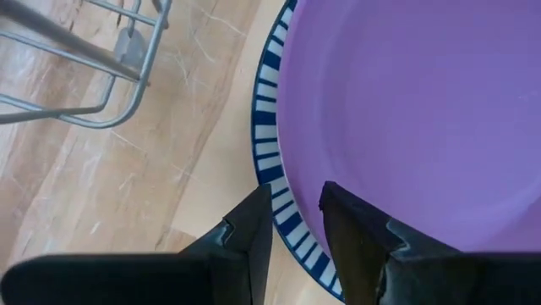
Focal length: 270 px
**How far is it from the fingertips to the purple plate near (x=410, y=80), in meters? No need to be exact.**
approximately 0.09 m

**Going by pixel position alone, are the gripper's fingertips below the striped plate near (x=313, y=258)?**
no

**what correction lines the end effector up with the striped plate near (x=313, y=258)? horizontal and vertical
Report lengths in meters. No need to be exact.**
0.01 m right and 0.04 m down

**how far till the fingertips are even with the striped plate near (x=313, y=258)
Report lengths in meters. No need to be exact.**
approximately 0.01 m

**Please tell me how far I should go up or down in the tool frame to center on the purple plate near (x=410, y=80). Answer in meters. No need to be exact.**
0.04 m up

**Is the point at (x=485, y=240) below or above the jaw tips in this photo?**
below

